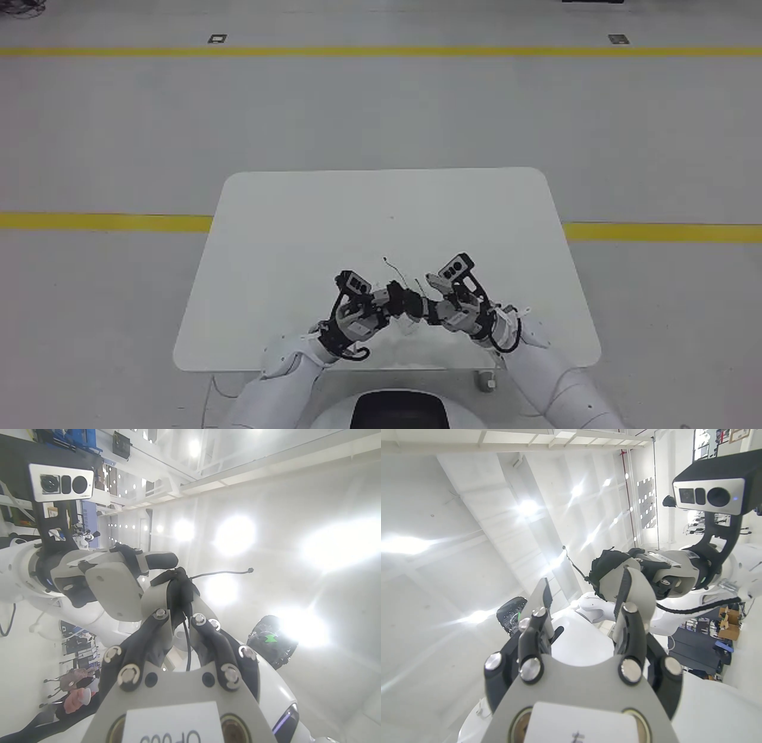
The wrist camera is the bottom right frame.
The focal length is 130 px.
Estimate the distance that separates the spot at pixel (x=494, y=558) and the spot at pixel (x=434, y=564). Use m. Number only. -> 0.80
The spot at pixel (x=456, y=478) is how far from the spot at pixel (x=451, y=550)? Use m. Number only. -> 1.08
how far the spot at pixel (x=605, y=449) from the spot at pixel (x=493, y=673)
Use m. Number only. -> 5.70
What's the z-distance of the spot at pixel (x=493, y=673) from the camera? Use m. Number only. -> 0.07
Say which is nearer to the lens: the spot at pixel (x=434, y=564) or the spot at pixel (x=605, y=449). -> spot at pixel (x=434, y=564)
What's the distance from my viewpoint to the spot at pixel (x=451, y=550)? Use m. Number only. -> 2.17
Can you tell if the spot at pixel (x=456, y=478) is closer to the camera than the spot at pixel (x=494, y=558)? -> yes
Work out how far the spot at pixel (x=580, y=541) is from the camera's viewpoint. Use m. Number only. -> 4.22
